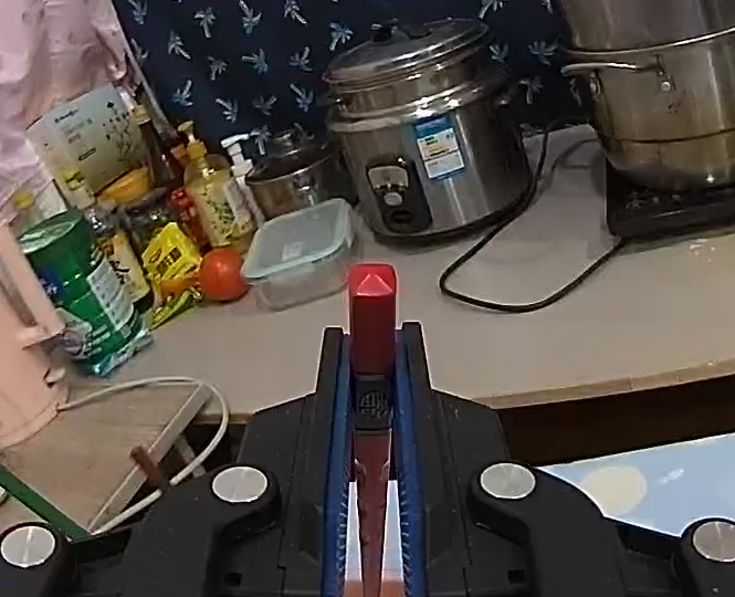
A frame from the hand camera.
Input: Say whether pixel (485, 270) is located less than 1 metre from the camera that shot this. Answer in JSON.
Output: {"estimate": true}
Input: camera to pixel (50, 148) distance pls
[m] Answer in JSON.
Output: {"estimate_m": 1.077}
Input: Camera-to-pixel (545, 110) range (m)? Answer in JSON.
Output: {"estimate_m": 1.063}
Input: Is pixel (429, 407) in front of pixel (541, 408), as seen from the camera? Answer in JSON.
Output: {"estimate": true}
Input: Verify: pixel (98, 283) has smaller depth from the camera than pixel (598, 21). Answer in JSON.
Output: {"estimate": false}
